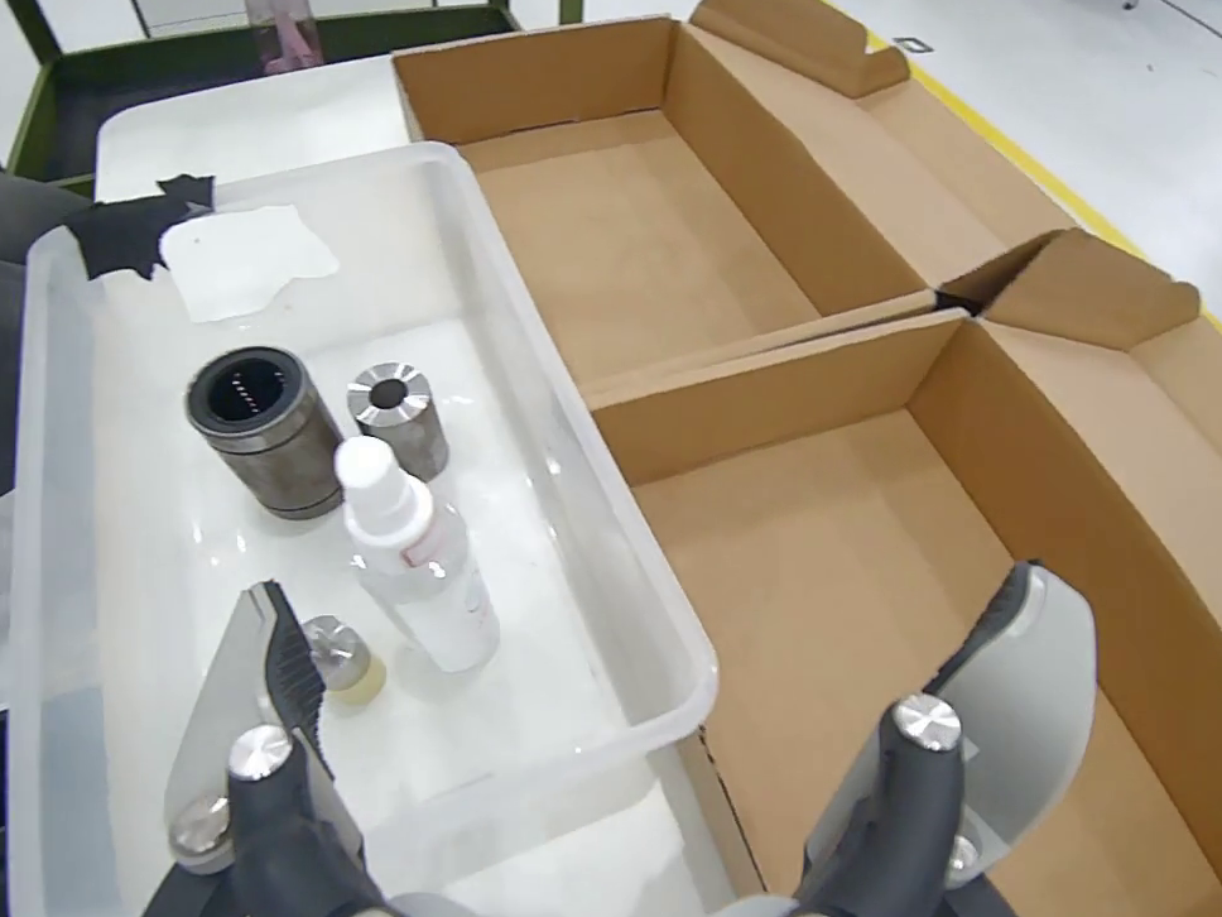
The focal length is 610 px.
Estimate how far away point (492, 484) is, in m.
0.322
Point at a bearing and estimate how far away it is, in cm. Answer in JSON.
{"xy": [256, 433], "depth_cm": 24.7}
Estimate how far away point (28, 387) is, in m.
0.219
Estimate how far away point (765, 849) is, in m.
0.246
